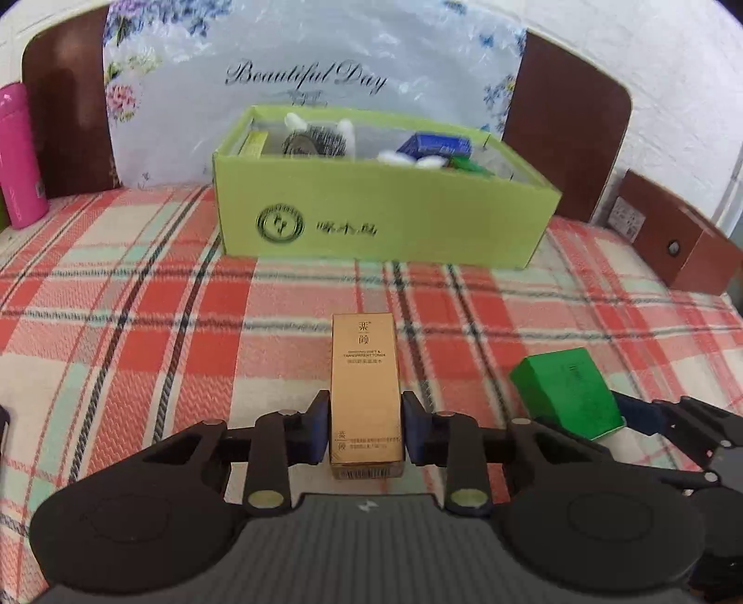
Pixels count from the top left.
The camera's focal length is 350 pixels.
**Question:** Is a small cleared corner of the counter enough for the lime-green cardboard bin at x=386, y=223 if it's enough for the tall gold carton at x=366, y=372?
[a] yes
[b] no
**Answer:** b

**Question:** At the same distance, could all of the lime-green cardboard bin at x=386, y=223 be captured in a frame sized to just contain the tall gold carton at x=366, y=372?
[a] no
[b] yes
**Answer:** a

